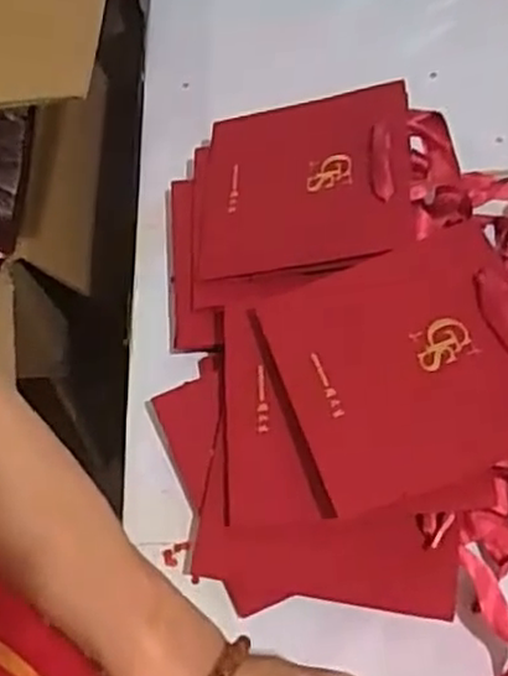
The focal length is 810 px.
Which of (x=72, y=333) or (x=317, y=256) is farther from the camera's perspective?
(x=72, y=333)

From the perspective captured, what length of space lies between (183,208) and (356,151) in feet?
0.418

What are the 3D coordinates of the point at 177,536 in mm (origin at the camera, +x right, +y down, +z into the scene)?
(-45, 117, 467)

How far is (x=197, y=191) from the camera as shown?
1.889 feet

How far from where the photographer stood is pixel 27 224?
82.7cm

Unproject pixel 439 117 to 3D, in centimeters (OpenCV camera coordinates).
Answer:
(12.3, -14.7, 54.7)

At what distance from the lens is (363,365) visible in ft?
1.471

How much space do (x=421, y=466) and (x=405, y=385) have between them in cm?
4.6

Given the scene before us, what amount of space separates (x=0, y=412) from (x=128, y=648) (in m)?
0.108

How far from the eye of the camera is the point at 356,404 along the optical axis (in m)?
0.438

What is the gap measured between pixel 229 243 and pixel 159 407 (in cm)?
12.2

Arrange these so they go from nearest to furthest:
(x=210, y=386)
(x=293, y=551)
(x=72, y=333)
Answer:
(x=293, y=551) < (x=210, y=386) < (x=72, y=333)

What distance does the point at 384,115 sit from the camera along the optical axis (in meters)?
0.539

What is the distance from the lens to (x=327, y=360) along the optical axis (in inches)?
17.97

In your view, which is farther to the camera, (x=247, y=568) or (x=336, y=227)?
(x=336, y=227)

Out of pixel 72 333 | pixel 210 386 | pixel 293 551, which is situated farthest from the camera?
pixel 72 333

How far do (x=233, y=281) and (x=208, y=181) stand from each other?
3.82 inches

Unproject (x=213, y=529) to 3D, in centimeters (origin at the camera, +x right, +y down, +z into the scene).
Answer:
(-2.3, 10.9, 45.3)

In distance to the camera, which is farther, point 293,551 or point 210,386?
point 210,386

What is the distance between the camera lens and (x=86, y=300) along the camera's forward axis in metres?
0.844

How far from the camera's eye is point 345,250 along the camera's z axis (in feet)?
1.627

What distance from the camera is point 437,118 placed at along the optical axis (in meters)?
0.548

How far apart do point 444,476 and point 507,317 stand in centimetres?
9.4
